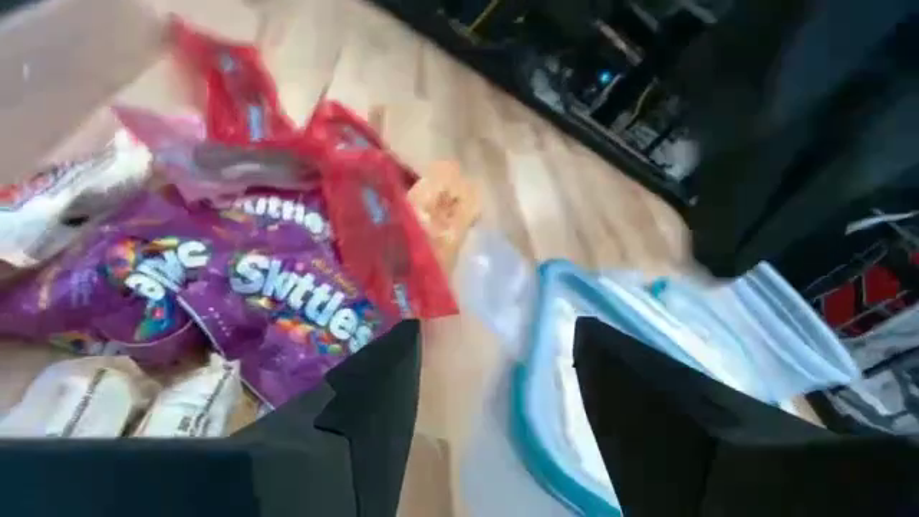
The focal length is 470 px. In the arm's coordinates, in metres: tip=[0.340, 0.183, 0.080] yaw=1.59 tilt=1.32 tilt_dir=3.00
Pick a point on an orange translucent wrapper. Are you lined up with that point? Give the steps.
Orange translucent wrapper: at (445, 203)
Spot straight below the gripper: (340, 493)
Error right in the image: about 0.028 m
Error up in the image: about 0.196 m
Image right, in the arm's axes = (cos(yaw), sin(yaw)) = (cos(1.59), sin(1.59)) = (-0.019, 1.000)
Image up, in the arm's axes = (-sin(yaw), cos(yaw)) = (-1.000, -0.019)
Move = error right * image right + error up * image up = 0.028 * (-0.019, 1.000) + 0.196 * (-1.000, -0.019) = (-0.197, 0.024) m
Target = tip + move = (0.340, 0.183) + (-0.197, 0.024) = (0.143, 0.207) m
Length of the move = sqrt((-0.197)^2 + 0.024^2) = 0.198 m
Lined up (within 0.02 m)? 0.198 >= 0.02, so no
